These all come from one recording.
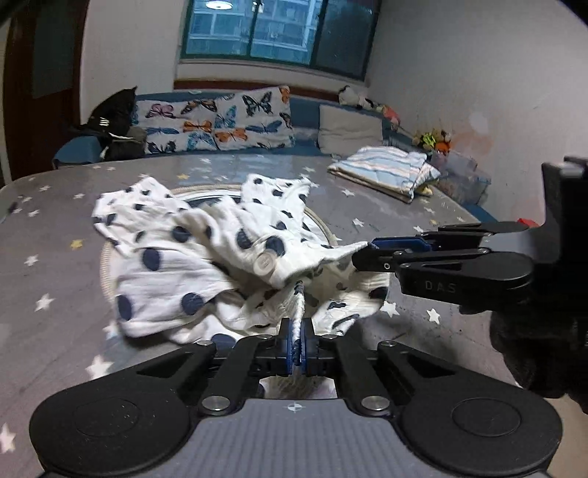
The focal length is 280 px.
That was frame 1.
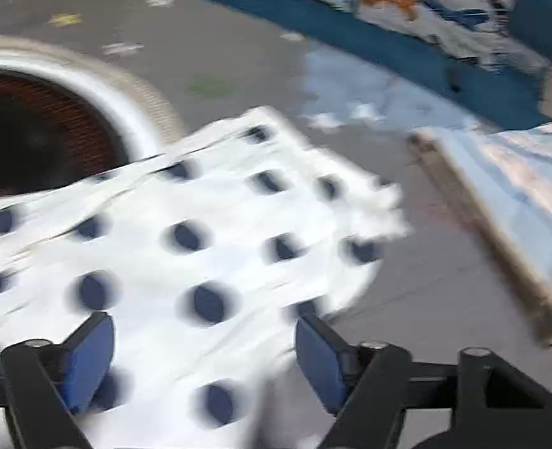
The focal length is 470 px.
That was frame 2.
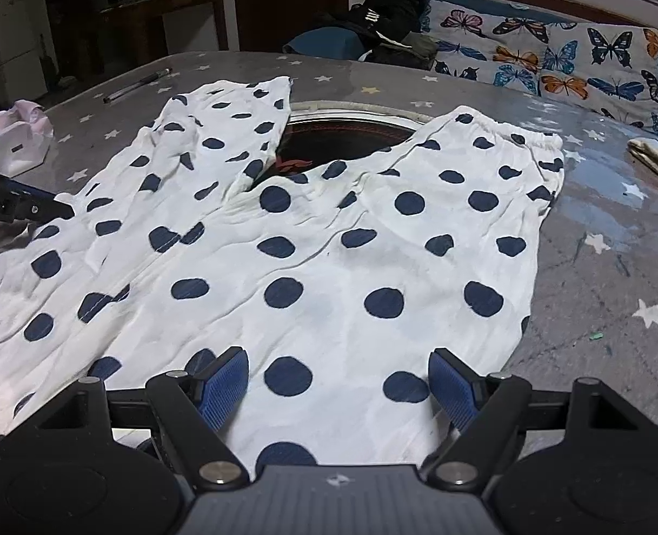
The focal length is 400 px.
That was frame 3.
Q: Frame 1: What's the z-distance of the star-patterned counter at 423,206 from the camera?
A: roughly 0.567 metres
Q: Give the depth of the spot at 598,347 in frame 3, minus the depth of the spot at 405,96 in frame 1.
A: -2.009 metres
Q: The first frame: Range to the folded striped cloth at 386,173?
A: roughly 0.580 metres
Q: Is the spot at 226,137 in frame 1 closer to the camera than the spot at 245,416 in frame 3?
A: no
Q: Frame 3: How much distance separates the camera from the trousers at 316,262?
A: roughly 0.233 metres
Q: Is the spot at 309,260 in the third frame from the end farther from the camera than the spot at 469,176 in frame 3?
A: no
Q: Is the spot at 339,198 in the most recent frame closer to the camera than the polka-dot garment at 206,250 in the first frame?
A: no
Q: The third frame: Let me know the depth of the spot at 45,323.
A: roughly 0.183 metres
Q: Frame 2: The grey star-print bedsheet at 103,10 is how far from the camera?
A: roughly 0.393 metres
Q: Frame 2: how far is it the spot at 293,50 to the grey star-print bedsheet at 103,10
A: roughly 0.186 metres
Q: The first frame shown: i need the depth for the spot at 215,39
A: roughly 2.001 metres
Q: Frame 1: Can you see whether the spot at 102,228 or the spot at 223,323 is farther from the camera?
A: the spot at 102,228
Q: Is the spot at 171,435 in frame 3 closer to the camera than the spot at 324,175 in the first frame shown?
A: yes
